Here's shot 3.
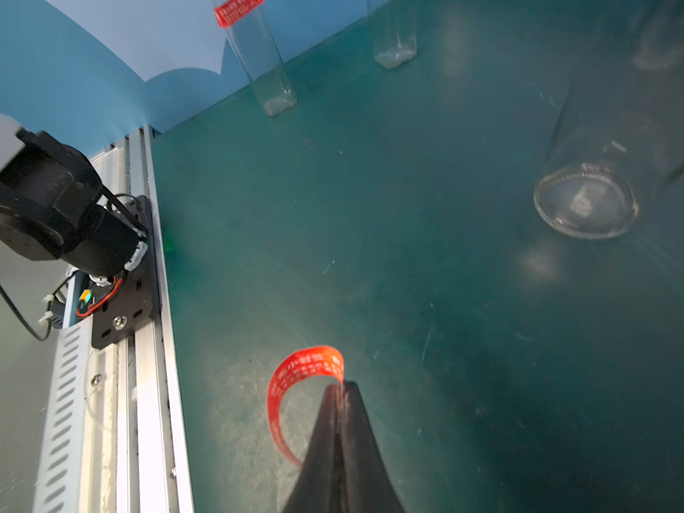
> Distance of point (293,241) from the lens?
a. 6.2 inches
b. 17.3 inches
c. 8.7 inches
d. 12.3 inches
d. 12.3 inches
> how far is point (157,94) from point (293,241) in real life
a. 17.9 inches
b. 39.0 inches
a. 17.9 inches
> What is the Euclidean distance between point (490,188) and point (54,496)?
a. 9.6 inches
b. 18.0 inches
b. 18.0 inches
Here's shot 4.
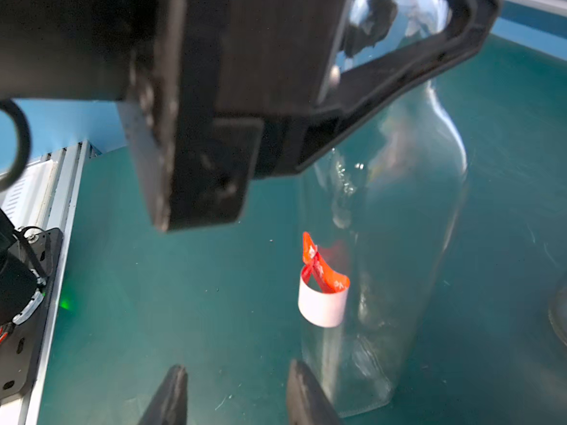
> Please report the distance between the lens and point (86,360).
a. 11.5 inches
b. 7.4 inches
a. 11.5 inches
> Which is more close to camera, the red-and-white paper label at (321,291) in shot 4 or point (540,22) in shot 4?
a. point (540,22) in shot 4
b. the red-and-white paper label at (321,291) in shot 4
b. the red-and-white paper label at (321,291) in shot 4
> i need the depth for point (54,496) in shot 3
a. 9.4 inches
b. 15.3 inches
a. 9.4 inches
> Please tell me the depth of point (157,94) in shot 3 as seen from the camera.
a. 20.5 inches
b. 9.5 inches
a. 20.5 inches
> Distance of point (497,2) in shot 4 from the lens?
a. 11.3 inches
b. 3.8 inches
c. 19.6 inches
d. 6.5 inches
b. 3.8 inches
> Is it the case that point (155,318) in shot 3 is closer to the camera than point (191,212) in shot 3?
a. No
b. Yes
b. Yes
